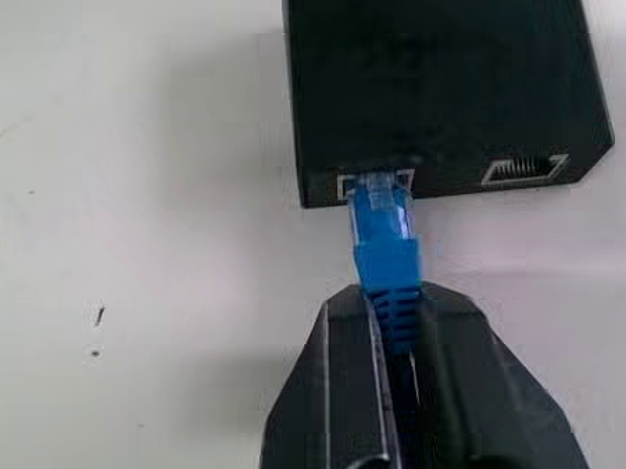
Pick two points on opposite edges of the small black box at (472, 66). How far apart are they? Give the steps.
True size ≈ 5.5 cm
Edges: (291, 82), (592, 56)
Size in pixels = sqrt((592 - 291)^2 + (82 - 56)^2) = 302 px
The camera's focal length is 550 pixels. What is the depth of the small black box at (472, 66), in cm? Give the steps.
Depth = focal length * true size / size in pixels = 550 * 5.5 / 302 = 10.0 cm
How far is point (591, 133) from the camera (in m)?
0.099
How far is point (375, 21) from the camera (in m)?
0.100
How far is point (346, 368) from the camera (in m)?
0.071
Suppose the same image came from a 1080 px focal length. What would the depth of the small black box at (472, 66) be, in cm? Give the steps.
Depth = focal length * true size / size in pixels = 1080 * 5.5 / 302 = 19.7 cm
